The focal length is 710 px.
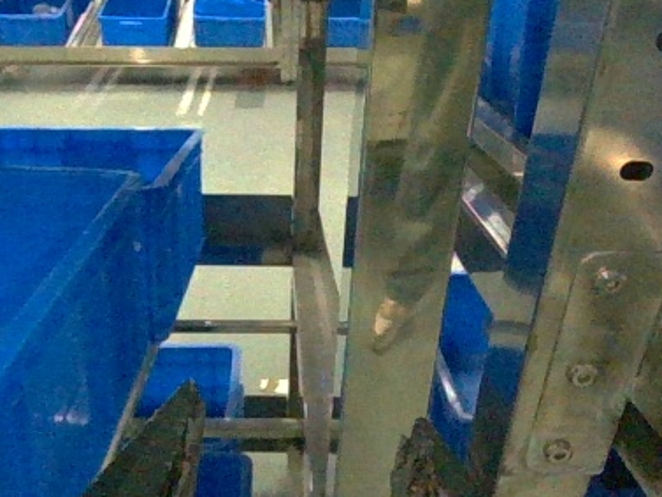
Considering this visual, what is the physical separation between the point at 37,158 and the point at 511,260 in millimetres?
796

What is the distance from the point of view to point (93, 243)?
0.450m

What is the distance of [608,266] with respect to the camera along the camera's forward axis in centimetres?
29.6

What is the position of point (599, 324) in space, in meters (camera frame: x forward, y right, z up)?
(0.310, 0.113, -0.033)

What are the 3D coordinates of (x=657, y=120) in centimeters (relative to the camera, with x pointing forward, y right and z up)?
(26.6, 11.8, 4.6)

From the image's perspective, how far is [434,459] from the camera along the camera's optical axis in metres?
0.087

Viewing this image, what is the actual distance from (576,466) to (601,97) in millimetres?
183

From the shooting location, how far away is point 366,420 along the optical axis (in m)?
0.291

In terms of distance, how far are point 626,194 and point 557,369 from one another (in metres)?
0.086

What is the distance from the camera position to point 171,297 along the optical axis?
2.392 ft

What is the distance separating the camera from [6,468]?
1.027ft

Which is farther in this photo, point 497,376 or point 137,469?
point 497,376

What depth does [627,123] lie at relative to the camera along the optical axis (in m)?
0.266

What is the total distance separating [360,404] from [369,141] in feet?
0.364

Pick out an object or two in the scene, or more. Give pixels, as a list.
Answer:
- shelf (406,174)

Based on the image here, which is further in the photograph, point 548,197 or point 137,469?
point 548,197

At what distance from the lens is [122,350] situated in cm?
53.9

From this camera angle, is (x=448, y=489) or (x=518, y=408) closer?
(x=448, y=489)
